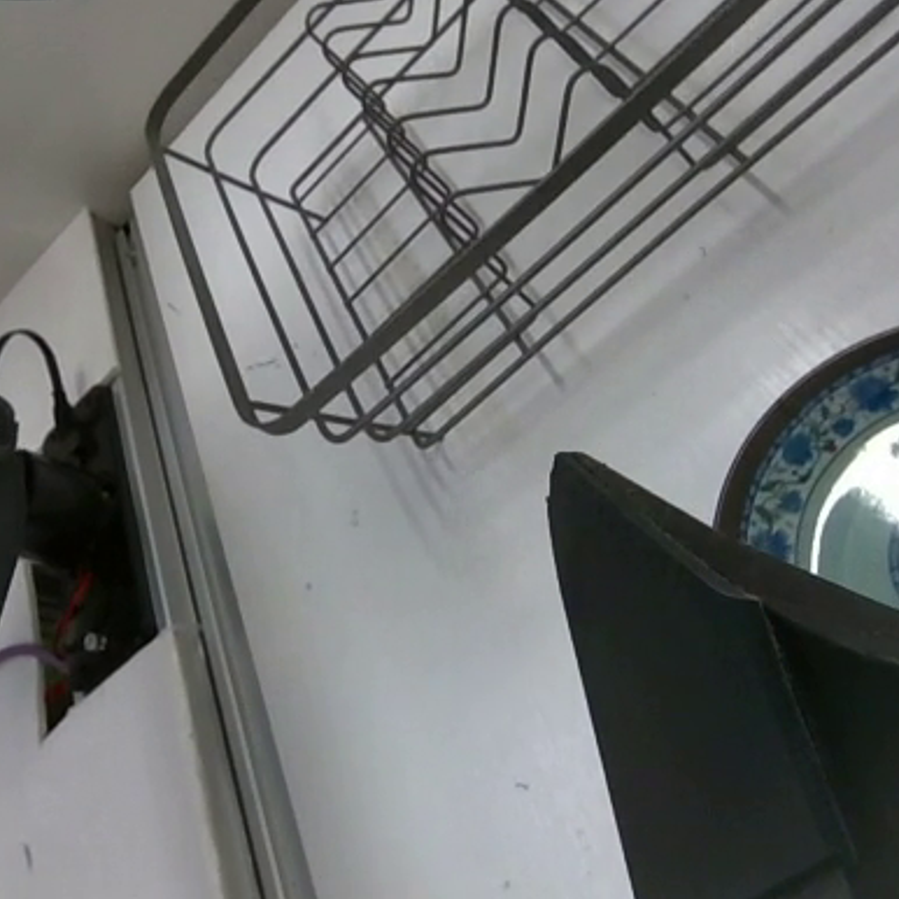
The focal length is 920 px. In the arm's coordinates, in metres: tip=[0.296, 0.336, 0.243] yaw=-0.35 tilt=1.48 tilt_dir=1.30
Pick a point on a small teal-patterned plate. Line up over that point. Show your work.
Small teal-patterned plate: at (890, 476)
Going straight down, the gripper lands at: (761, 702)
Error right in the picture ≈ 0.057 m
Error up in the picture ≈ 0.060 m
Picture right, in the arm's axes = (cos(yaw), sin(yaw)) = (cos(-0.35), sin(-0.35)) = (0.939, -0.343)
Picture up, in the arm's axes = (-sin(yaw), cos(yaw)) = (0.343, 0.939)
Move = error right * picture right + error up * picture up = 0.057 * (0.939, -0.343) + 0.060 * (0.343, 0.939) = (0.074, 0.037) m
Goal = tip + move = (0.296, 0.336) + (0.074, 0.037) = (0.370, 0.373) m
Length of the move = sqrt(0.074^2 + 0.037^2) = 0.083 m
Lined up to begin with (within 0.02 m)? 0.083 >= 0.02, so no
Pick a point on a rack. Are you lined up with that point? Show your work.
Rack: at (569, 45)
Going straight down, the gripper lands at: (761, 702)
Error right in the picture ≈ -0.008 m
Error up in the picture ≈ 0.301 m
Picture right, in the arm's axes = (cos(yaw), sin(yaw)) = (cos(-0.35), sin(-0.35)) = (0.939, -0.343)
Picture up, in the arm's axes = (-sin(yaw), cos(yaw)) = (0.343, 0.939)
Move = error right * picture right + error up * picture up = -0.008 * (0.939, -0.343) + 0.301 * (0.343, 0.939) = (0.096, 0.285) m
Goal = tip + move = (0.296, 0.336) + (0.096, 0.285) = (0.392, 0.621) m
Length of the move = sqrt(0.096^2 + 0.285^2) = 0.301 m
Lined up (within 0.02 m)? 0.301 >= 0.02, so no
